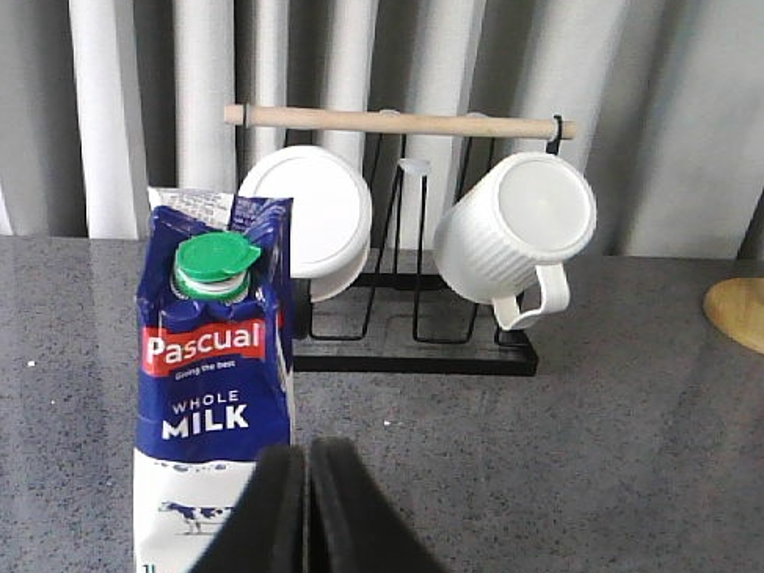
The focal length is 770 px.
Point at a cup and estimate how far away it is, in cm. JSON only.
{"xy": [507, 237], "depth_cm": 47.4}
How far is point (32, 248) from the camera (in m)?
0.690
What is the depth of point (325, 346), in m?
0.583
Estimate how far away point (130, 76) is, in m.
0.635
